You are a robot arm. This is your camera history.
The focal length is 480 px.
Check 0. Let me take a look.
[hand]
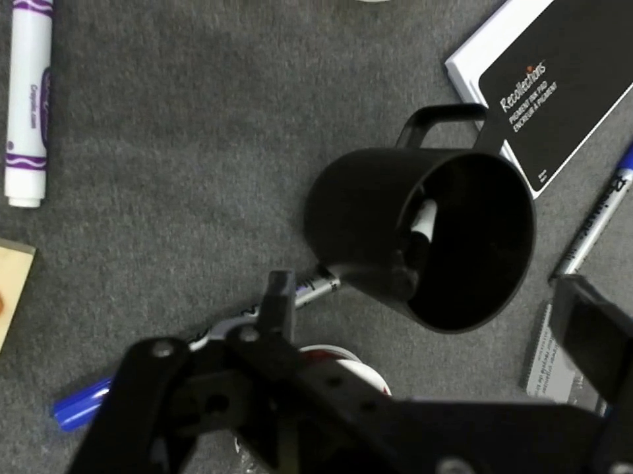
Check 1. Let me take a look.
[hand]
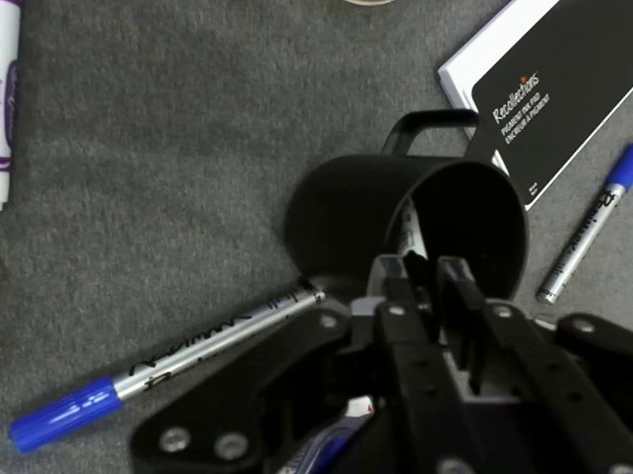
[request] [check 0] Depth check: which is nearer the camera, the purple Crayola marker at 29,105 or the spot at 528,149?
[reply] the purple Crayola marker at 29,105
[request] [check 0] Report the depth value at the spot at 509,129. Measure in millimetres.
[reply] 320 millimeters
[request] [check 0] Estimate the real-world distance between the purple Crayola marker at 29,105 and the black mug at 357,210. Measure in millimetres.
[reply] 148 millimeters
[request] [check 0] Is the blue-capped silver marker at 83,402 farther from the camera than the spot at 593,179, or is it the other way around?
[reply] the spot at 593,179
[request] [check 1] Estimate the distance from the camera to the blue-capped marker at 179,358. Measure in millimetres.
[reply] 250 millimeters
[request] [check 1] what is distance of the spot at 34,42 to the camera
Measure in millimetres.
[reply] 207 millimeters
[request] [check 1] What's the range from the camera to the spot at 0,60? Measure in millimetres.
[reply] 194 millimeters
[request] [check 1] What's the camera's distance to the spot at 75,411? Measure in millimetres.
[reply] 230 millimeters
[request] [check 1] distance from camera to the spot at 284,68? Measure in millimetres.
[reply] 255 millimeters
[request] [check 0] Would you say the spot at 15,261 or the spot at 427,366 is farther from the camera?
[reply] the spot at 427,366
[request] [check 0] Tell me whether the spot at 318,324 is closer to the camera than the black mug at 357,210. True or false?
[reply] false
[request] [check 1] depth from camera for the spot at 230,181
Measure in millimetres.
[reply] 253 millimeters
